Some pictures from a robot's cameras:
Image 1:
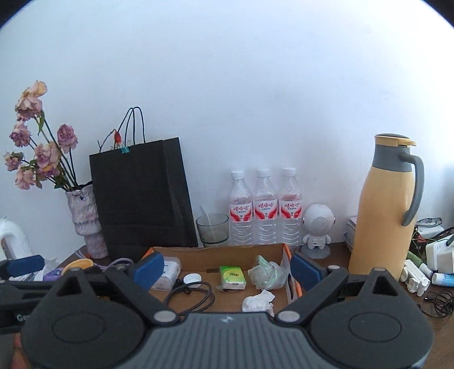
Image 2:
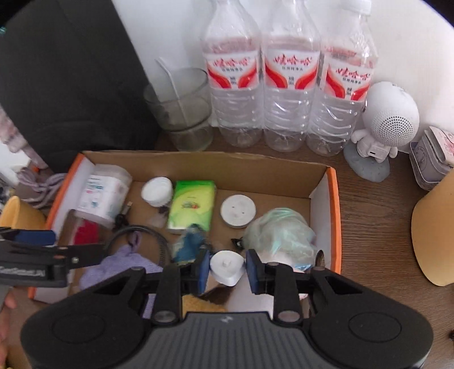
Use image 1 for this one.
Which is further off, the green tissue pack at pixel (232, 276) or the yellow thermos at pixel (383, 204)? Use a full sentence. When the green tissue pack at pixel (232, 276) and the yellow thermos at pixel (383, 204) are compared by camera distance, the farther is the green tissue pack.
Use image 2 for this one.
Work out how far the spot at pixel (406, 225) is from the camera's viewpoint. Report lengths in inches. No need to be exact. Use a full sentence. In camera coordinates, the spot at pixel (406, 225) has a depth of 9 inches.
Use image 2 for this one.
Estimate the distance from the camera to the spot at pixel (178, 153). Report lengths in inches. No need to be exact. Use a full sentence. The spot at pixel (178, 153) sits 9 inches from the camera.
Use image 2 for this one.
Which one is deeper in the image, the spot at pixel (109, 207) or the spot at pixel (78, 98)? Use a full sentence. For the spot at pixel (78, 98) versus the spot at pixel (109, 207), the deeper object is the spot at pixel (109, 207).
